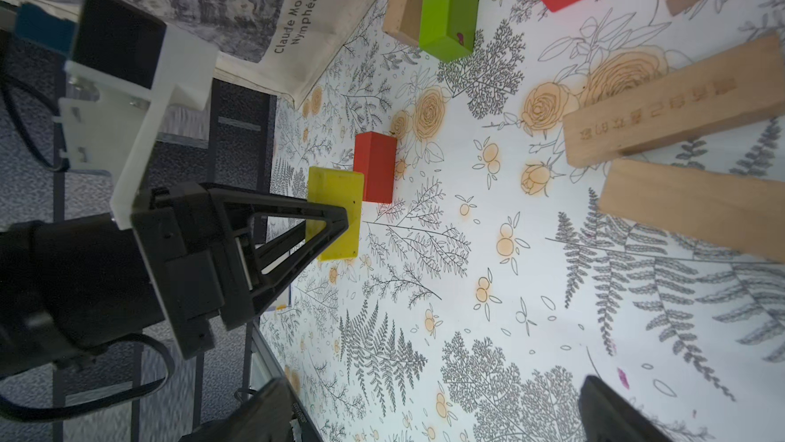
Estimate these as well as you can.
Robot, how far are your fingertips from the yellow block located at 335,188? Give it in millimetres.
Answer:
145 mm
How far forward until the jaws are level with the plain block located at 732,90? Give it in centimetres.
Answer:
5.7 cm
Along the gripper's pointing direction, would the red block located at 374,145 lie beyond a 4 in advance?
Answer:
yes
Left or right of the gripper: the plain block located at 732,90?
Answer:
right
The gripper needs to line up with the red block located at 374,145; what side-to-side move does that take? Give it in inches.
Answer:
2.1 in left
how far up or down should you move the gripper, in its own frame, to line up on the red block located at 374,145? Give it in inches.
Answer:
1.0 in up
